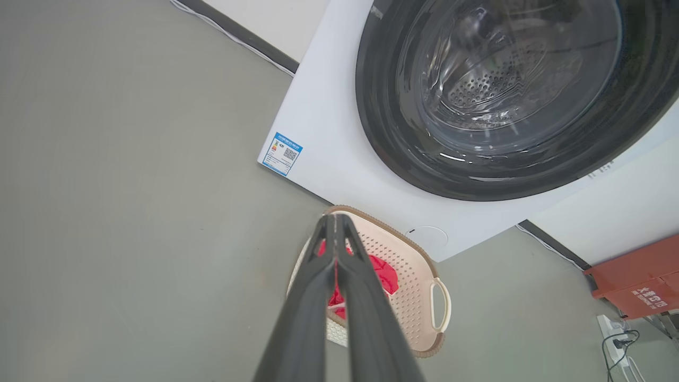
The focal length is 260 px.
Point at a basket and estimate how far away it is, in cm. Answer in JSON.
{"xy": [388, 244], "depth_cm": 59.5}
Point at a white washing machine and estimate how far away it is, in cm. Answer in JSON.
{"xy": [468, 106], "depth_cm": 47.7}
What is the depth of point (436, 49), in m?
0.41
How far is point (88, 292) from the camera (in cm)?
37.4
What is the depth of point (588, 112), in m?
0.41
